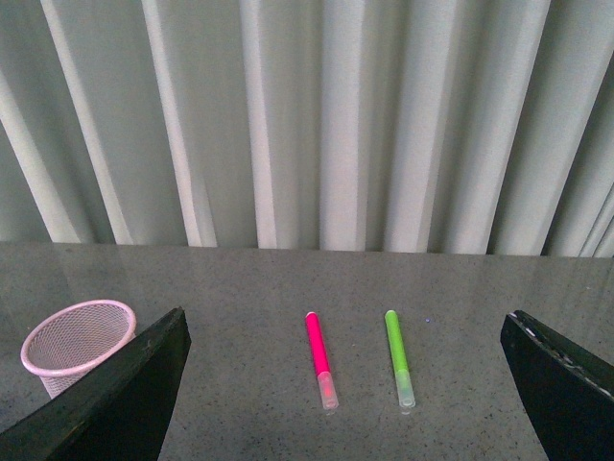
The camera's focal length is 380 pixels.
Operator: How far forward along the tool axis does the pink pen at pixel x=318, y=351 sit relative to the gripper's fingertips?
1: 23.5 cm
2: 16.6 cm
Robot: 1
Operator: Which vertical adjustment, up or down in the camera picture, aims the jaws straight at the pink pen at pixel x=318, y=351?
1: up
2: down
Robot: 2
